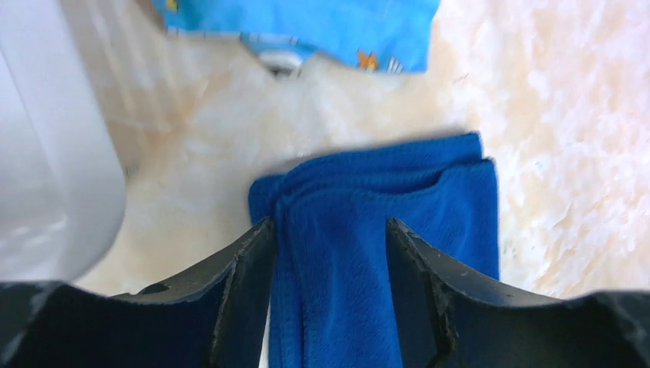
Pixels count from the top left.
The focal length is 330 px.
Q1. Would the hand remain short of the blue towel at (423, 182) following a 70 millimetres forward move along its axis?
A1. nope

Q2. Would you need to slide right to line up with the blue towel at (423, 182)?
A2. yep

